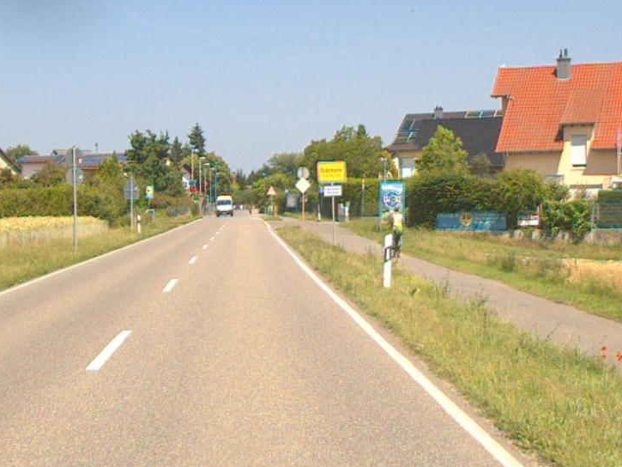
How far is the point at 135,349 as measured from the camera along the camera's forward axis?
14.6 m

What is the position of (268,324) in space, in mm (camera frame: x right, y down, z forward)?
(-538, 1096, 17579)

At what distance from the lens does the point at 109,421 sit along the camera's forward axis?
975 cm

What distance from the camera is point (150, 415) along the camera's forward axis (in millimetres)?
9998

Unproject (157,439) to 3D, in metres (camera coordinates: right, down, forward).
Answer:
(-1.00, 1.26, 8.96)

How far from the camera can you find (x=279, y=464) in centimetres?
816

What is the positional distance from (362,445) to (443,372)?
3.86m

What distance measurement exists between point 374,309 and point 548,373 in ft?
26.5

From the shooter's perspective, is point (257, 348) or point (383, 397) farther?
point (257, 348)

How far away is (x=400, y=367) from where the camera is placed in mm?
13029

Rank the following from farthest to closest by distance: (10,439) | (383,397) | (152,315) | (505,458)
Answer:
1. (152,315)
2. (383,397)
3. (10,439)
4. (505,458)

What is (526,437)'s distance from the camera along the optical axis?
29.7 ft

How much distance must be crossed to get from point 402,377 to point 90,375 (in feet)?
9.07

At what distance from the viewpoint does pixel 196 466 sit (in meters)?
8.06

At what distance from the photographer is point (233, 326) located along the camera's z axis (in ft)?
56.7

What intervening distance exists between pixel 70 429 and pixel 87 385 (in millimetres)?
2308

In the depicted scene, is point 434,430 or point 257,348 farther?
point 257,348

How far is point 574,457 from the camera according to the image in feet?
26.3

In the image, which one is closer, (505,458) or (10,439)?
(505,458)

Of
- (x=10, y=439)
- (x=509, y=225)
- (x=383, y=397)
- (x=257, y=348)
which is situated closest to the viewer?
(x=10, y=439)

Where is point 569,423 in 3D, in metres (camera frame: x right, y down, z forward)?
(1.67, 1.17, 9.05)

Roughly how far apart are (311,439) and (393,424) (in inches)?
30.9

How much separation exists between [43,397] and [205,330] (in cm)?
586
